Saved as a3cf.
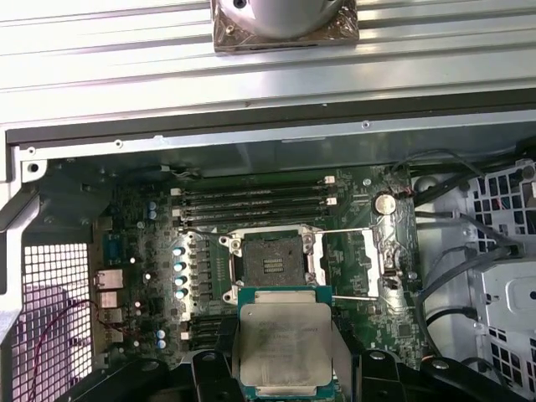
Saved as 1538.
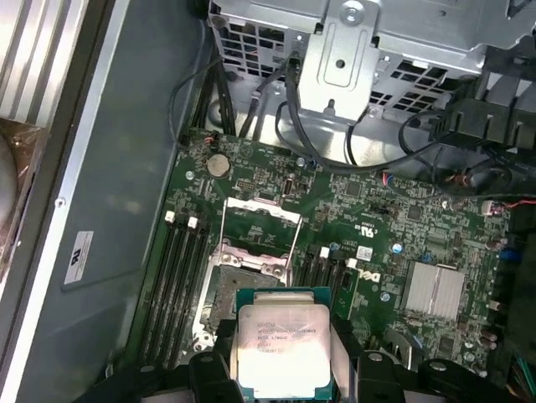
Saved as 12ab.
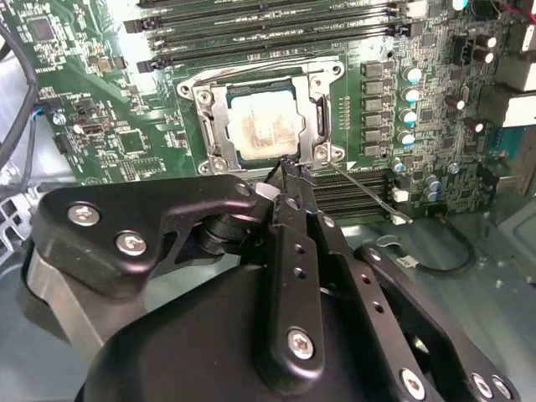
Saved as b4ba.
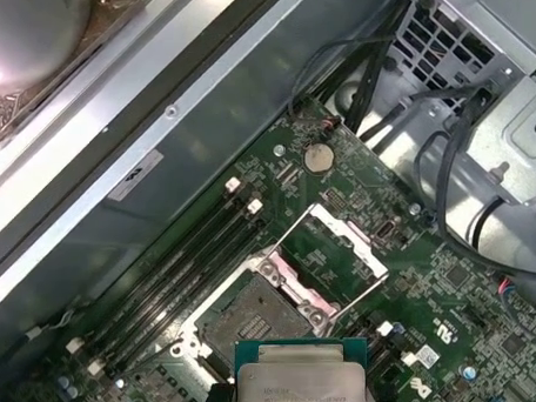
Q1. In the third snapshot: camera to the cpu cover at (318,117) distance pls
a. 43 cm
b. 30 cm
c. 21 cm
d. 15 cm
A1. c

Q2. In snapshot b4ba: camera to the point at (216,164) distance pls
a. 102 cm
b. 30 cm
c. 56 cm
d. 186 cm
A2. b

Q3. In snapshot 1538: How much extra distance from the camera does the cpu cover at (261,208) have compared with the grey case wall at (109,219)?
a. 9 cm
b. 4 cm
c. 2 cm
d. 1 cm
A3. a

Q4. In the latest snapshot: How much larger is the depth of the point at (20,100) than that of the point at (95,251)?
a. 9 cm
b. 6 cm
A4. a

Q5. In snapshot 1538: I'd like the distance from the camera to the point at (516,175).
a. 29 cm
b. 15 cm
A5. a

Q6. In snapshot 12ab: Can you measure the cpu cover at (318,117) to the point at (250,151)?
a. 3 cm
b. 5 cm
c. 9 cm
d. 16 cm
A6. b

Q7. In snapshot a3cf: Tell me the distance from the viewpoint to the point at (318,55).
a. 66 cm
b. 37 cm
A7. b

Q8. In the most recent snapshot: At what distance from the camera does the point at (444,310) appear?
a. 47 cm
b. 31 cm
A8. b

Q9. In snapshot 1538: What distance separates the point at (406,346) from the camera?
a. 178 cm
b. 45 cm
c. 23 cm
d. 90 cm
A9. c

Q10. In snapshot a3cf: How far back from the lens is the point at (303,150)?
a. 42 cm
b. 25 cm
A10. b

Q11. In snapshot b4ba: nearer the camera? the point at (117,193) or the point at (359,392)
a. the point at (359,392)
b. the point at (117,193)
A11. a

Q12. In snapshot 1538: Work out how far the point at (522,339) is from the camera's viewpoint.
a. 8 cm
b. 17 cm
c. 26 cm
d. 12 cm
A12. c

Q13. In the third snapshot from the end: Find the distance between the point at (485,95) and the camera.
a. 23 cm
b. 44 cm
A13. a

